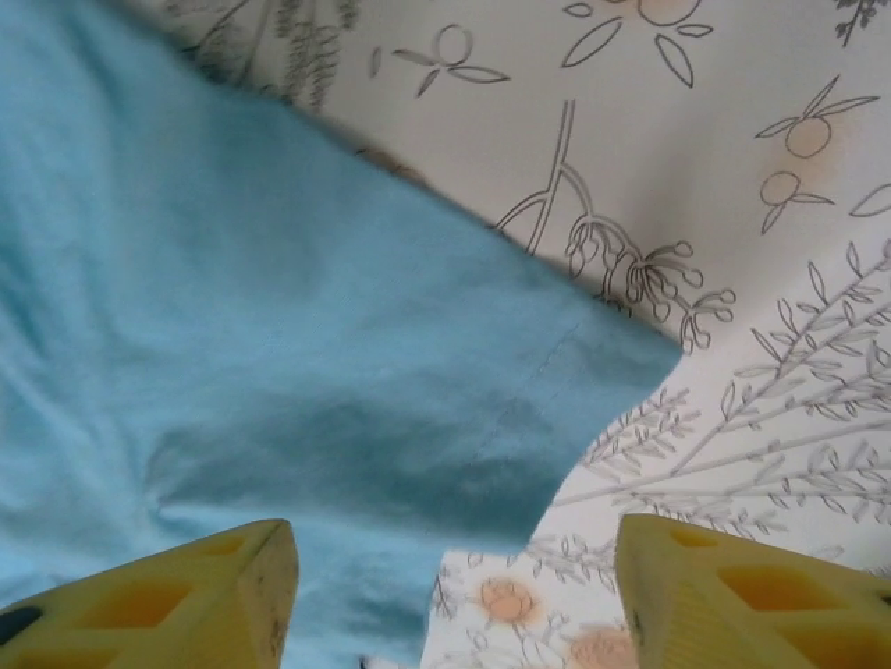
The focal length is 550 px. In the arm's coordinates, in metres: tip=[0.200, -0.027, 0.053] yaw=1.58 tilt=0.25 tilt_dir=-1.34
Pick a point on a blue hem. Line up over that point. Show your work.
Blue hem: pixel (552, 491)
Going straight down, the gripper lands at: (497, 396)
Gap right in the picture ≈ 0.016 m
Gap up in the picture ≈ -0.024 m
Picture right, in the arm's axes = (cos(yaw), sin(yaw)) = (cos(1.58), sin(1.58)) = (-0.009, 1.000)
Picture up, in the arm's axes = (-sin(yaw), cos(yaw)) = (-1.000, -0.009)
Move = gap right * picture right + gap up * picture up = 0.016 * (-0.009, 1.000) + (-0.024) * (-1.000, -0.009) = (0.024, 0.016) m
New position = tip + move = (0.200, -0.027) + (0.024, 0.016) = (0.224, -0.011) m
Length of the move = sqrt(0.024^2 + 0.016^2) = 0.029 m
Lined up before the move (within 0.02 m)? 0.029 >= 0.02, so no
